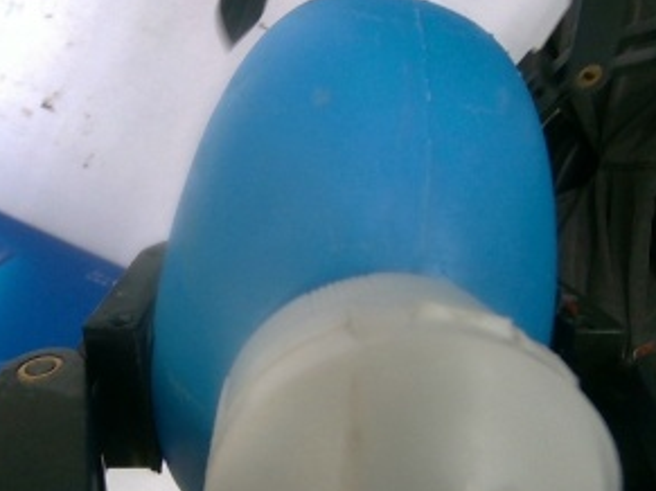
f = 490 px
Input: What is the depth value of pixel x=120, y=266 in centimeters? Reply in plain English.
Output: About 32.6 centimetres.
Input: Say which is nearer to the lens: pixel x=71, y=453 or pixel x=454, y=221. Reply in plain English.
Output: Should be pixel x=71, y=453.
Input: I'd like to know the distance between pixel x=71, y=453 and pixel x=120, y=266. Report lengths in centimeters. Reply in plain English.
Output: About 28.8 centimetres, straight-line.
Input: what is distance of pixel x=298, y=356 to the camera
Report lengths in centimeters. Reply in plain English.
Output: Somewhere near 6.1 centimetres.
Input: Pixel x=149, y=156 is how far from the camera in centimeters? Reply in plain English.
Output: The camera is 31.1 centimetres from pixel x=149, y=156.
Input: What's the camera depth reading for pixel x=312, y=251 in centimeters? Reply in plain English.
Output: Around 7.8 centimetres.
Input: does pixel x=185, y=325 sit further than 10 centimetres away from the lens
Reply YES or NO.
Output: NO.
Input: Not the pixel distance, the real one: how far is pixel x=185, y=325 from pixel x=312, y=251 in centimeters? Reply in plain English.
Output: Around 2.6 centimetres.
